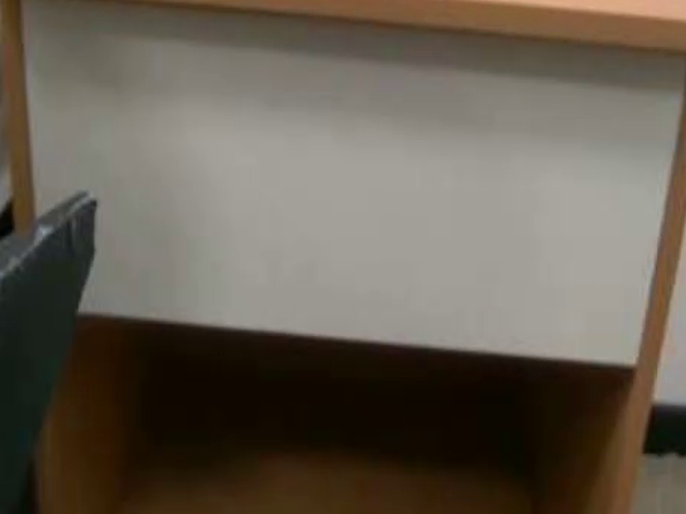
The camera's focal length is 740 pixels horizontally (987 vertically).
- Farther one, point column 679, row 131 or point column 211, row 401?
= point column 211, row 401
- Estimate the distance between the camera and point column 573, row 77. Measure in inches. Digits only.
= 15.0
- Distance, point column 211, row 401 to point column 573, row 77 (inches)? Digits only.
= 18.5
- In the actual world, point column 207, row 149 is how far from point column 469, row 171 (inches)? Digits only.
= 5.7
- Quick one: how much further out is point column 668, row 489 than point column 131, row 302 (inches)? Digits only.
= 14.8
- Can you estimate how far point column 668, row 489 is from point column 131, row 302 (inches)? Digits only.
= 24.8
